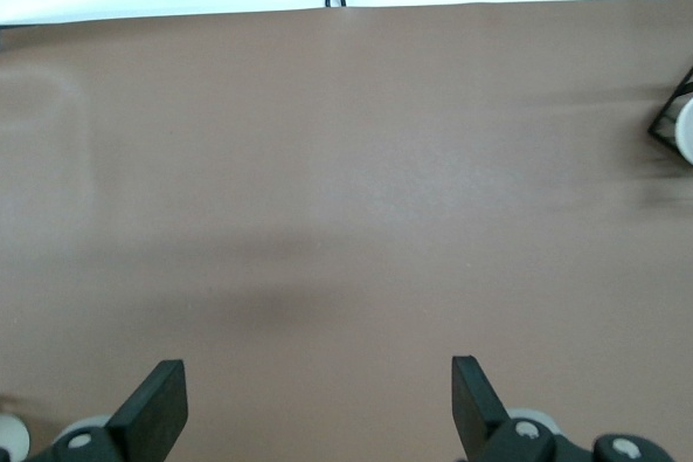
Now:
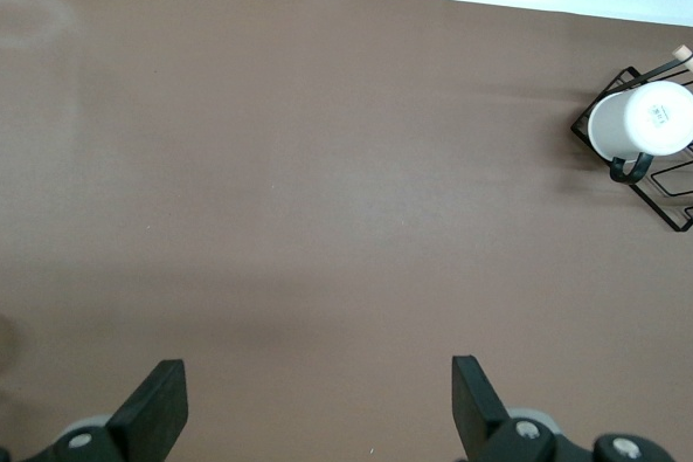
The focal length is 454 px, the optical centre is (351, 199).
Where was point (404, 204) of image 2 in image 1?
[467, 243]
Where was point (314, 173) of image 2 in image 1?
[362, 222]
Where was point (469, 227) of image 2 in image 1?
[543, 260]
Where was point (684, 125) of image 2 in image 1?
out of view
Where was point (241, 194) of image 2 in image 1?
[284, 256]
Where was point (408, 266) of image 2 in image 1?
[479, 311]
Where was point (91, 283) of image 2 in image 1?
[138, 372]
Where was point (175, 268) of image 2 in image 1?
[225, 345]
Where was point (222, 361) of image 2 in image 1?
[289, 440]
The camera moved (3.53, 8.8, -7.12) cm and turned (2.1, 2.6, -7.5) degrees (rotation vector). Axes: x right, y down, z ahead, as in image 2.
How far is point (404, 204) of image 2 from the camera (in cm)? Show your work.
In image 1: (467, 243)
Lens distortion: small
Without the rotation = (467, 243) rotated by (-2.1, -2.6, 7.5) degrees = (438, 273)
Disparity in y = 273 - 204 = 69 px
Pixels from centre = 273 - 199 = 74 px
Depth = (focal length × move down - pixels from centre × move ahead) / disparity = (454 × 8.8 - 74 × (-7.12)) / 69 = (3995.2 - (-526.88)) / 69 = 4522.08 / 69 = 65.5 cm
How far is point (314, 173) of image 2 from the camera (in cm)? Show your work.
In image 1: (362, 222)
Lens distortion: small
Without the rotation = (362, 222) rotated by (-2.1, -2.6, 7.5) degrees = (337, 239)
Disparity in y = 239 - 173 = 66 px
Pixels from centre = 239 - 199 = 40 px
Depth = (focal length × move down - pixels from centre × move ahead) / disparity = (454 × 8.8 - 40 × (-7.12)) / 66 = (3995.2 - (-284.8)) / 66 = 4280 / 66 = 64.8 cm
